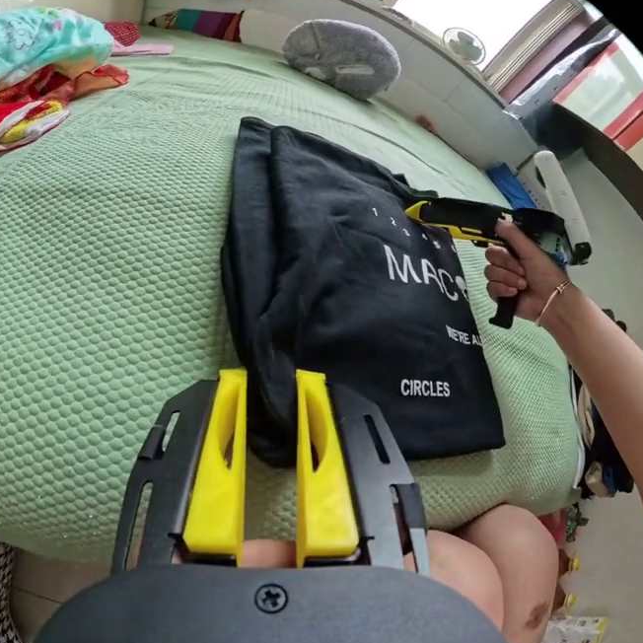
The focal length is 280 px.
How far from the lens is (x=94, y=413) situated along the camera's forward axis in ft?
0.37

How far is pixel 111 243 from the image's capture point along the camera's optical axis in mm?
163

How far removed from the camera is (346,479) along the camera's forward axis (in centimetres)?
7.4

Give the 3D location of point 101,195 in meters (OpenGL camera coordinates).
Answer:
(-0.170, 0.116, -0.175)

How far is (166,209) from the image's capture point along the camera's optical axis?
195 mm

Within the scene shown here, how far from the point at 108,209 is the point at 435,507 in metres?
0.36

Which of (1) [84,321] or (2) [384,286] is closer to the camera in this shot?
(1) [84,321]

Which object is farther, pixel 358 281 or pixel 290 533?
pixel 358 281

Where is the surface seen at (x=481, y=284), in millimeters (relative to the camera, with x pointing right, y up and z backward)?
(247, 67, -405)

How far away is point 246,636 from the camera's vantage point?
0.088 ft

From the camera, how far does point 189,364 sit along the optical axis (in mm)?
153

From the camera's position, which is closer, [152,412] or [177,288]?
[152,412]

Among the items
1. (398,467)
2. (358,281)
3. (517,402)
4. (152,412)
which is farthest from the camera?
(517,402)

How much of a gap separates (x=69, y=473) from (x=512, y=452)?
41.1cm

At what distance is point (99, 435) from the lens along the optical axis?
0.357ft

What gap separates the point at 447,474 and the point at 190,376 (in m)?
0.23

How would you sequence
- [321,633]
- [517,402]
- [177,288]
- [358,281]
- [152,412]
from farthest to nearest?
[517,402] → [358,281] → [177,288] → [152,412] → [321,633]

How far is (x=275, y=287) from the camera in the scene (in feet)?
0.62

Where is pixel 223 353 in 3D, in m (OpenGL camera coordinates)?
(-0.061, -0.019, -0.167)

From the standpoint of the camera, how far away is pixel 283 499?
0.462ft

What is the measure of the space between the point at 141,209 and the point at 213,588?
24.0cm

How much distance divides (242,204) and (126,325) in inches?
5.33

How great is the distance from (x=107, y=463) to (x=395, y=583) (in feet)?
0.48
